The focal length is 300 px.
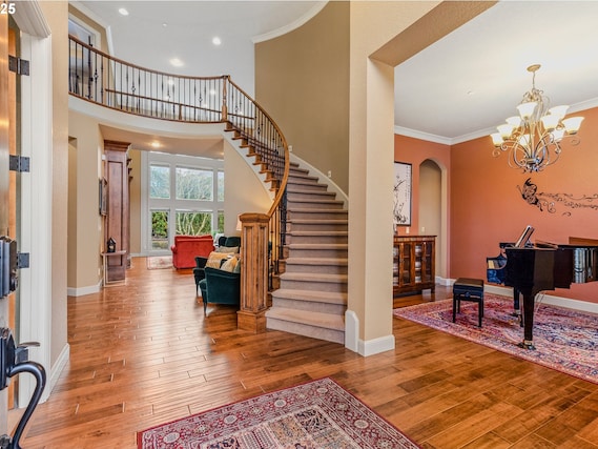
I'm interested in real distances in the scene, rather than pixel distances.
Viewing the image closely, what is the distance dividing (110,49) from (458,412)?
9.68m

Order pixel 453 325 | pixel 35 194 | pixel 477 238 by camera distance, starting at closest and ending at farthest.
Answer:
pixel 35 194 < pixel 453 325 < pixel 477 238

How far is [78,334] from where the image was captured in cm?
319

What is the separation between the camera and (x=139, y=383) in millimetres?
2287

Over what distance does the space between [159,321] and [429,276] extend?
14.1 ft

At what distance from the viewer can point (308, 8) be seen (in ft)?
20.2

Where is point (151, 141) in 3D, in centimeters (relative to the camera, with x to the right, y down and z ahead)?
(-317, -180, 650)

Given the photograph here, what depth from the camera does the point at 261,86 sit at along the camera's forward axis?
7.70 m

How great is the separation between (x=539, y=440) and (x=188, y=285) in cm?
546

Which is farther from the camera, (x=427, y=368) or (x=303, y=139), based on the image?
(x=303, y=139)

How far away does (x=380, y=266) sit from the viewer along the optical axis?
9.27 ft

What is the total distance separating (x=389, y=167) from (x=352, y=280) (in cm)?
114

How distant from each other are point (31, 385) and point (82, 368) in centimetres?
51

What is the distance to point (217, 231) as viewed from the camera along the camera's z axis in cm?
1295

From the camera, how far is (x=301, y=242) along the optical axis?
4.39 m

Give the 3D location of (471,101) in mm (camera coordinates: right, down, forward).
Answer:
(2631, -1876, 4503)

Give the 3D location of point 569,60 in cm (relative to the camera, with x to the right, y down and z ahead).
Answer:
(307, -187, 334)

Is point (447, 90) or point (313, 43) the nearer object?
point (447, 90)

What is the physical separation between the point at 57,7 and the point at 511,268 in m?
4.54

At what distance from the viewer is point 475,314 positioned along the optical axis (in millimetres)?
4058

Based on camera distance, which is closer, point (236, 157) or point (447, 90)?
point (447, 90)

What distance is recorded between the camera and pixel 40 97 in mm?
2043

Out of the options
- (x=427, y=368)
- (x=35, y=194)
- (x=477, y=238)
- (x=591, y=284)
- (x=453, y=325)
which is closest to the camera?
(x=35, y=194)
